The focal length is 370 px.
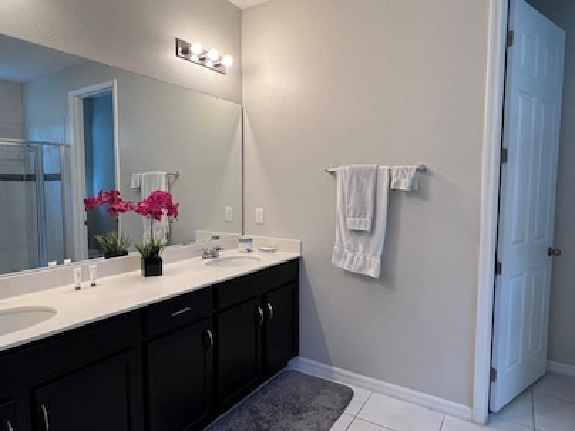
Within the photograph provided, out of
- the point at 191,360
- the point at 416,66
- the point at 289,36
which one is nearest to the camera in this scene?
the point at 191,360

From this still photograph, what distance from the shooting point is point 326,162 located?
2.55 metres

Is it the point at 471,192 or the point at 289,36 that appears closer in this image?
the point at 471,192

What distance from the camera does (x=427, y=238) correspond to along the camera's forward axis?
2223 mm

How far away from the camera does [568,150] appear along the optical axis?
8.49 feet

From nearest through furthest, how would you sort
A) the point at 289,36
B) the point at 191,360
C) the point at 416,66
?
the point at 191,360 < the point at 416,66 < the point at 289,36

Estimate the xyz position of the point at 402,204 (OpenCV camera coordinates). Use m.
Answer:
(0.70, -0.07, 2.29)

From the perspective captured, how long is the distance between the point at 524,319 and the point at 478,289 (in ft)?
1.80

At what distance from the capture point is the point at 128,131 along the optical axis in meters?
2.16

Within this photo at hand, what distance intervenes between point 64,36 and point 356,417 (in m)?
2.58

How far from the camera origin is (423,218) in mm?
2230

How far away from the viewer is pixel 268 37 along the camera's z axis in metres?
2.75

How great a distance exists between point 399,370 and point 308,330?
2.21 feet

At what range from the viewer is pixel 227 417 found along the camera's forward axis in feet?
7.09

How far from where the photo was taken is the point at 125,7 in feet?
6.87

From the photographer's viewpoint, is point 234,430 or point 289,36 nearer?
point 234,430

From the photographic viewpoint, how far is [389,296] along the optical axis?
7.78 feet

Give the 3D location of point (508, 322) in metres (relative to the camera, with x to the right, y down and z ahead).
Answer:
(1.29, 0.63, 2.19)

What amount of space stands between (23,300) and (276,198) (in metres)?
1.68

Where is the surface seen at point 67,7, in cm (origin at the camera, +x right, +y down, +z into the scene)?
(-108, -102, 183)

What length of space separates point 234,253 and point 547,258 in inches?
84.4

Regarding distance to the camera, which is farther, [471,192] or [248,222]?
[248,222]

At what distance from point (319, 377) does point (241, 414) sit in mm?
669
